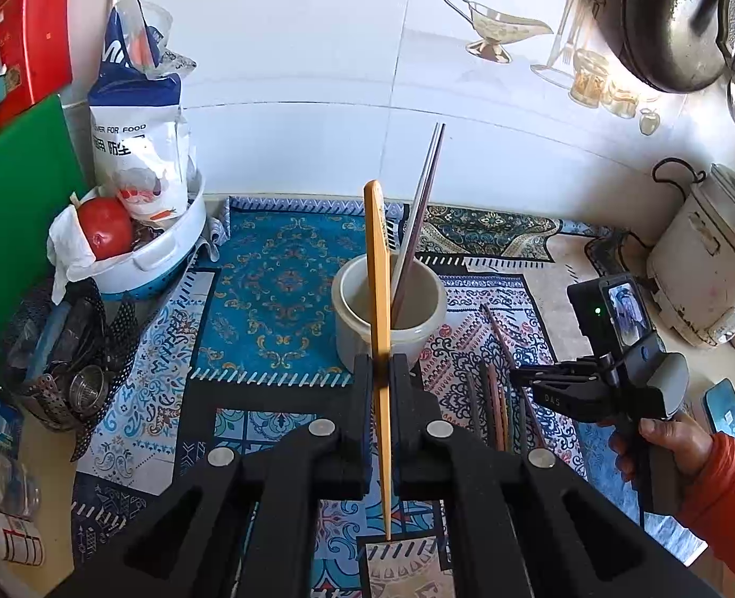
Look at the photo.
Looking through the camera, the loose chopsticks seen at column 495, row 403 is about 30.1 cm away.
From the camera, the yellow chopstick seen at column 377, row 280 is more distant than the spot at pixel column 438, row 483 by 4.0 cm.
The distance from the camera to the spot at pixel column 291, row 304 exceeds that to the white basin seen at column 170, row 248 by 8.4 cm.
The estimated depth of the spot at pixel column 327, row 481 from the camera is 7.0 cm.
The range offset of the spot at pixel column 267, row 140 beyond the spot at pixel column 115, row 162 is 13.6 cm.
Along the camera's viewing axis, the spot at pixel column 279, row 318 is 34.5 cm out.
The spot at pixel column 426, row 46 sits 26.6 cm from the camera.
